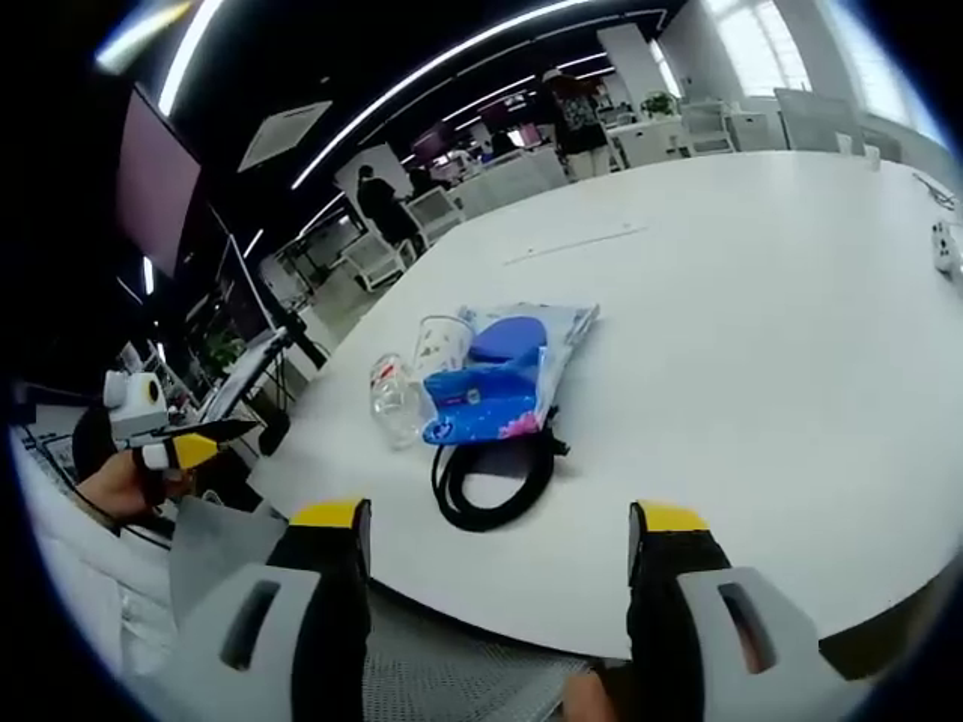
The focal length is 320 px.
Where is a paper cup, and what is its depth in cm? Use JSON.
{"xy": [446, 337], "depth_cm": 33.9}
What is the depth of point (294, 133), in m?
2.183
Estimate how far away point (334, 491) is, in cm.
34.1
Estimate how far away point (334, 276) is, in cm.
466.5
